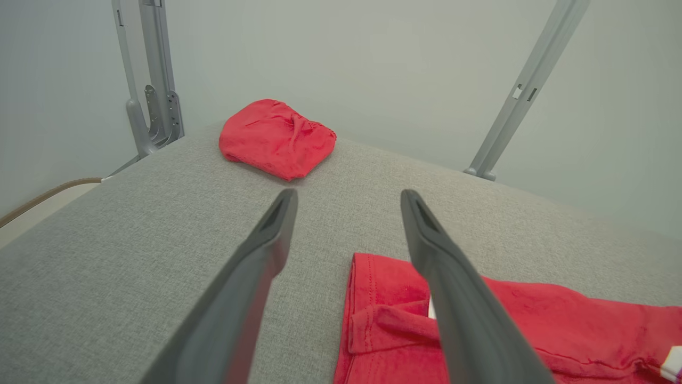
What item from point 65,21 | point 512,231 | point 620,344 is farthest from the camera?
point 65,21

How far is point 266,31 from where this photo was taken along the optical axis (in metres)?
0.63

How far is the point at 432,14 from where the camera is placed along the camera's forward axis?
0.57 m

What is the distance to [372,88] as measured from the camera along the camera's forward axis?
674 mm

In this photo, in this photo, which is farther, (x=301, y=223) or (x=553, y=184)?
(x=553, y=184)

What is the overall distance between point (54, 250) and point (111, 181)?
0.317ft

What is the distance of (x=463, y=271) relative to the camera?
0.07 metres

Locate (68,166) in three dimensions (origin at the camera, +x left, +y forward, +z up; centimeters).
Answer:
(55.7, 50.5, 3.5)

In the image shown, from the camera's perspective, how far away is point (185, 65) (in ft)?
2.31

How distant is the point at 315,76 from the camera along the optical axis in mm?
675

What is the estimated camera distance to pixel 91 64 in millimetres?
505

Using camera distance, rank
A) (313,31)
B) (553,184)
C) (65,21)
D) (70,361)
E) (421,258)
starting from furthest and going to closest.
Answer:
(553,184) → (313,31) → (65,21) → (70,361) → (421,258)

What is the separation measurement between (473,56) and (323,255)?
0.61 m

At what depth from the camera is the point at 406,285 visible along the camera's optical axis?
21.5cm

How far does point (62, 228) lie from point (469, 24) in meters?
0.76

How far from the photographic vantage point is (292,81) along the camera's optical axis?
2.264ft

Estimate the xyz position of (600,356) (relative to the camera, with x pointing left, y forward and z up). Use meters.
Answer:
(-0.213, 0.197, -0.142)

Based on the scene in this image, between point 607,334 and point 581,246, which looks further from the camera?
point 581,246

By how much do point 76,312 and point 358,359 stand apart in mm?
200

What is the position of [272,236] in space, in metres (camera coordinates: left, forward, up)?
(0.022, 0.083, -0.017)

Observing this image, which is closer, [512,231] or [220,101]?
[512,231]

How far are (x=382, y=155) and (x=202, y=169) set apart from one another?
0.917 feet

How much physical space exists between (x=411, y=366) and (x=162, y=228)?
242 mm
